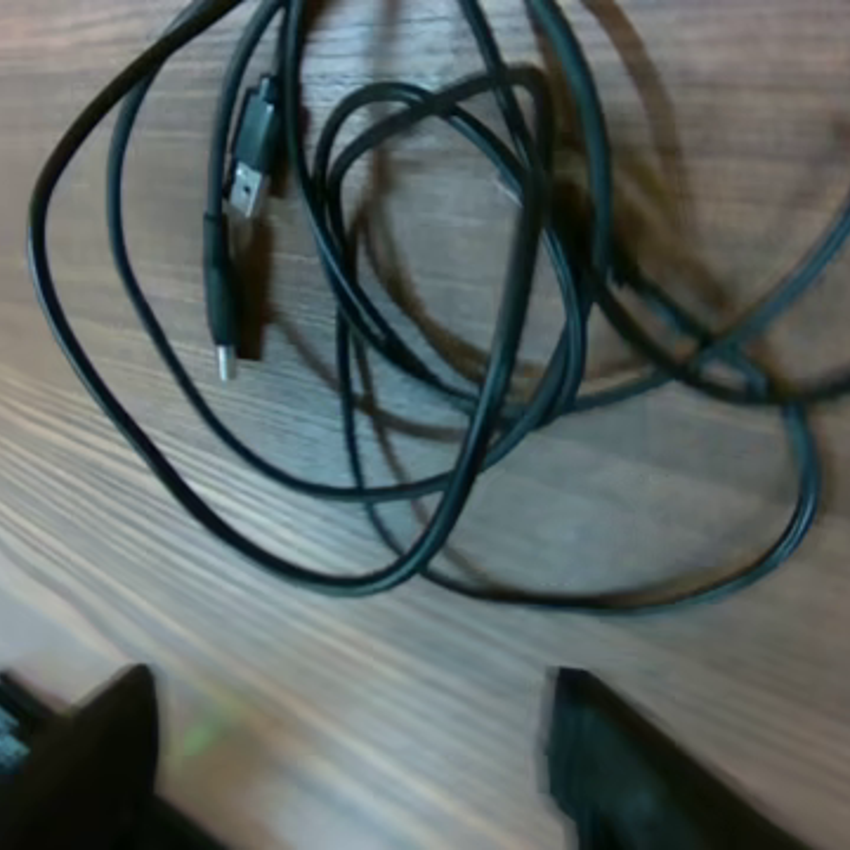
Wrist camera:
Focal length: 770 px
**Is the small plug seen at (260, 119) less than 7 centimetres from where the fingers end?**
No.

